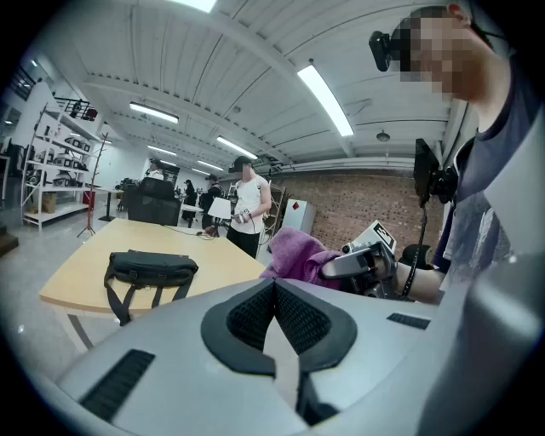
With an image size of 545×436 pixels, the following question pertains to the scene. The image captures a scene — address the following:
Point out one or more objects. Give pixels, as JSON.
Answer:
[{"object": "backpack", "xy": [152, 267]}]

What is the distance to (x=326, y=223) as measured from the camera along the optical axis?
293.1 centimetres

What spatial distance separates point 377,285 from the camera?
163mm

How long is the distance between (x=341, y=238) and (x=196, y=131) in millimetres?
4893

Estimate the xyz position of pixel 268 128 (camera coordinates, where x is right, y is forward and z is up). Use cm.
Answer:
(-9.4, 258.4, 200.8)

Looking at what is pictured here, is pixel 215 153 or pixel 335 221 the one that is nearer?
pixel 335 221

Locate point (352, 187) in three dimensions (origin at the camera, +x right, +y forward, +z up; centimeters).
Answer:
(181.9, 261.4, 65.3)

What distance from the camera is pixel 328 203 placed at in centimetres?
298.4

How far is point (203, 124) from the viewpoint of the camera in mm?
2739

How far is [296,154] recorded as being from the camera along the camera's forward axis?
3.494 m

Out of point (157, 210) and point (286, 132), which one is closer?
point (157, 210)

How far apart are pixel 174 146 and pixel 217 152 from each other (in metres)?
2.083

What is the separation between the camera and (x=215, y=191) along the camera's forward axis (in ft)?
8.514

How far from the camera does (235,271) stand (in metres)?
0.653

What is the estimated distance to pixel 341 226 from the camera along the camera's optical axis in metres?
2.661

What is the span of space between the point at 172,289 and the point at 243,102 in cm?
281.9

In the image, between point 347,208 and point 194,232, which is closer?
point 194,232

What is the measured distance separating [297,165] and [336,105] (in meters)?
2.317
